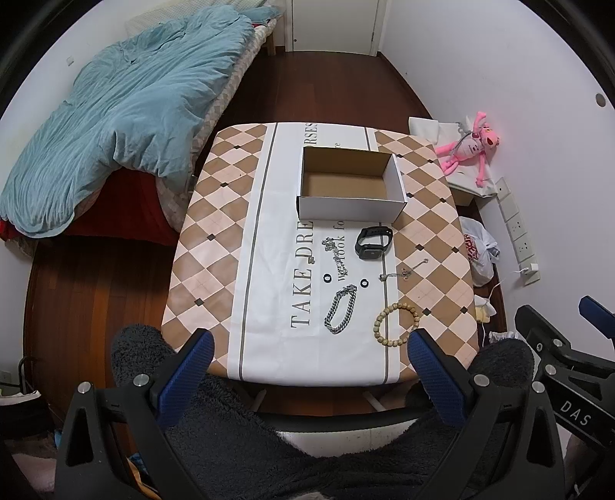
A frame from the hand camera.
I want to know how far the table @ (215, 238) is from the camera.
The z-distance from the camera to the table @ (215, 238) is 40.0 cm.

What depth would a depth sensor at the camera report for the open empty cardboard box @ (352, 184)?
The distance from the camera to the open empty cardboard box @ (352, 184) comes out to 44.6 cm.

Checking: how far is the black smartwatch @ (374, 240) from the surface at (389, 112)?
The distance from the black smartwatch @ (374, 240) to the surface at (389, 112) is 131.4 cm.

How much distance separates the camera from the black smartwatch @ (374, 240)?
Along the camera's viewing axis, the black smartwatch @ (374, 240) is 40.5 cm out.

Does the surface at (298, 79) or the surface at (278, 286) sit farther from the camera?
Seen from the camera, of the surface at (298, 79) and the surface at (278, 286) the further one is the surface at (298, 79).

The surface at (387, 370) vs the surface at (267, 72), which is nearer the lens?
Of the surface at (267, 72) and the surface at (387, 370), the one nearer the lens is the surface at (387, 370).

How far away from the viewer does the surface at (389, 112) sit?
The surface at (389, 112) is at a depth of 124.3 cm.

